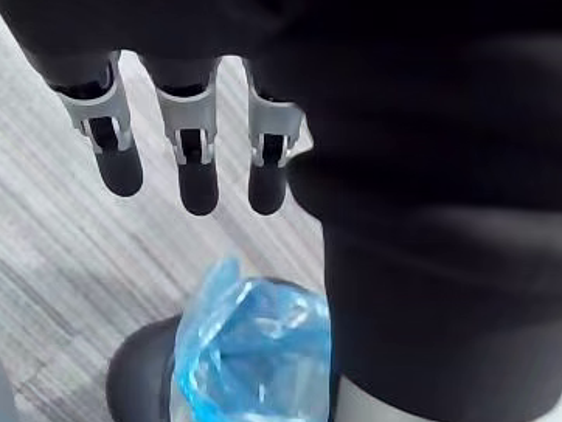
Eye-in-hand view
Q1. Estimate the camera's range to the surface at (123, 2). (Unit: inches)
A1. 2.9 in

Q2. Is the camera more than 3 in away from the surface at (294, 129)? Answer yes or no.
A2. yes

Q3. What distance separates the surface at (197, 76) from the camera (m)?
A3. 0.116 m

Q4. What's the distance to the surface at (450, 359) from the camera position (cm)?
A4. 6.5 cm

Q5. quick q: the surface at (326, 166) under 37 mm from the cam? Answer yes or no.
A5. no

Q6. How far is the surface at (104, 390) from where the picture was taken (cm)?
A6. 52.2 cm

